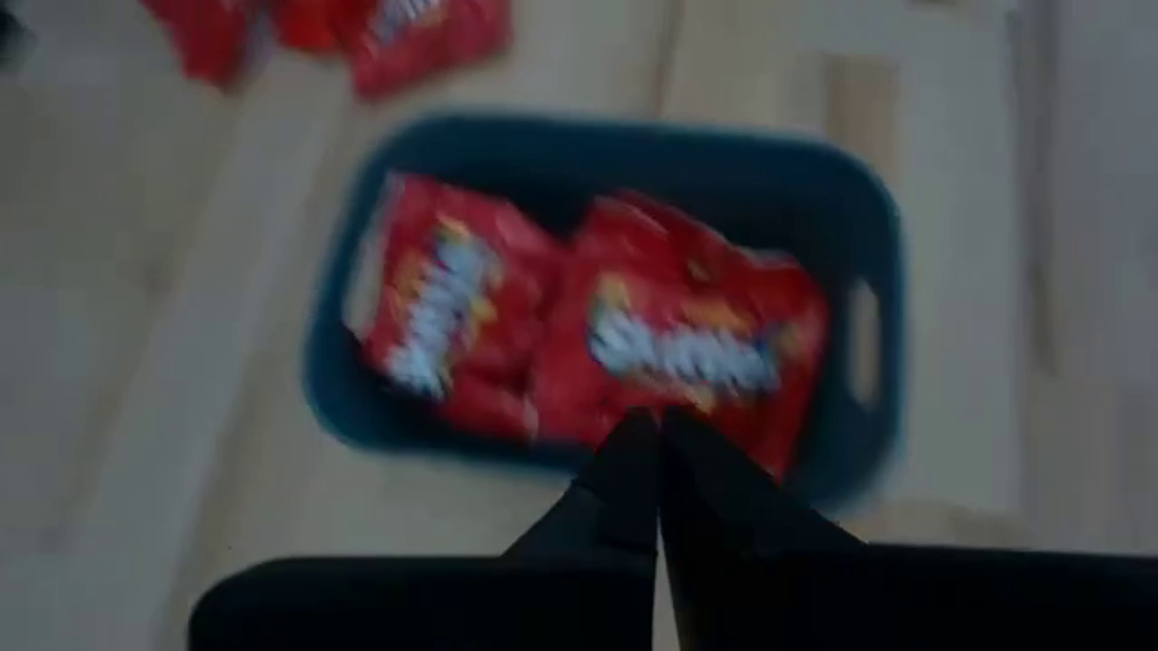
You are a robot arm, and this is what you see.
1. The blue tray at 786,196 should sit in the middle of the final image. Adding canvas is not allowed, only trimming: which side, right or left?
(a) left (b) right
a
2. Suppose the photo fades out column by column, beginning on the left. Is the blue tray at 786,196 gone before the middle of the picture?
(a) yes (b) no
b
